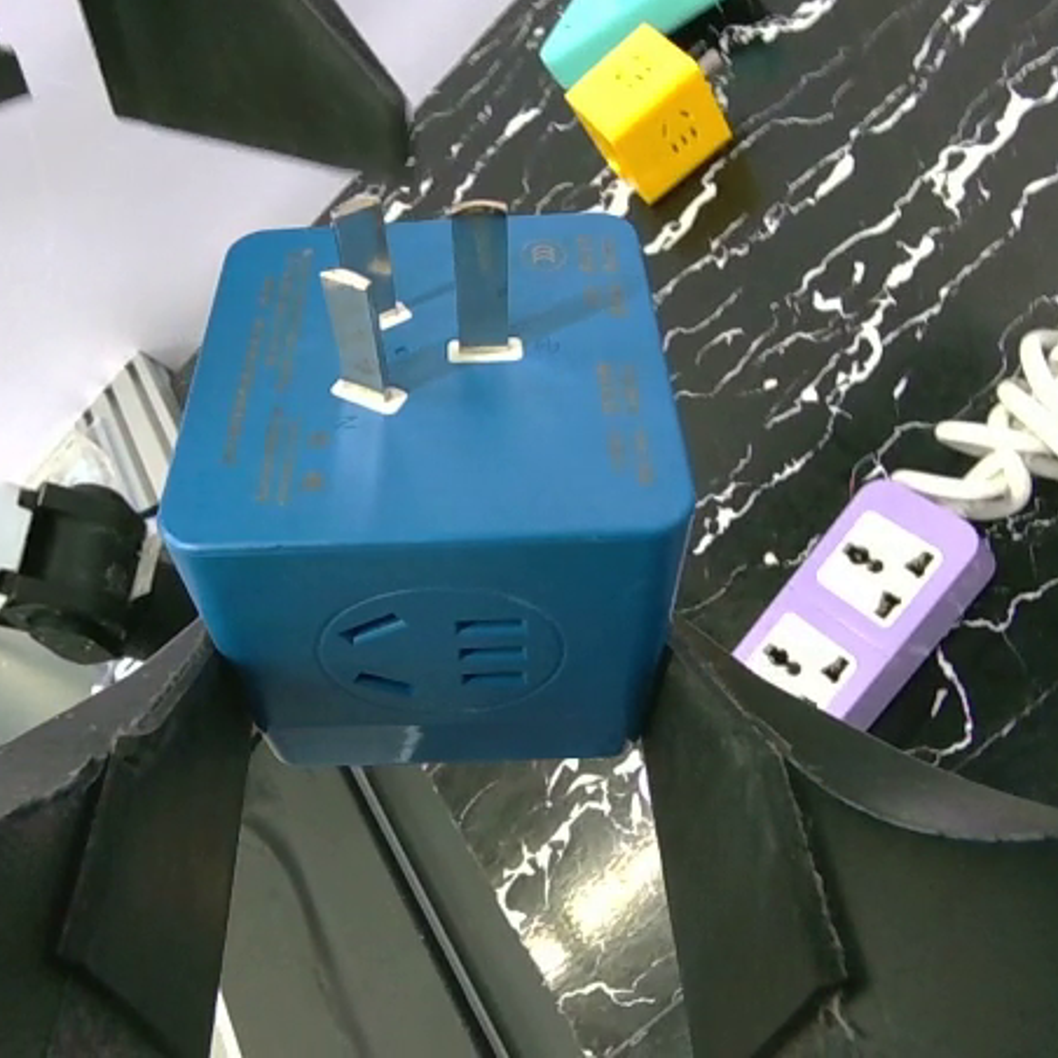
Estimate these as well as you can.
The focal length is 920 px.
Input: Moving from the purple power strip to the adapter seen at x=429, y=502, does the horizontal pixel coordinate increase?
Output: no
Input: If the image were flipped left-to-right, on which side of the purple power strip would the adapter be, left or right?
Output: right
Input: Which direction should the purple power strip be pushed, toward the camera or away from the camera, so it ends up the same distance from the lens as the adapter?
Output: toward the camera
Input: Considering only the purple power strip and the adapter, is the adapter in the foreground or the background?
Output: the foreground
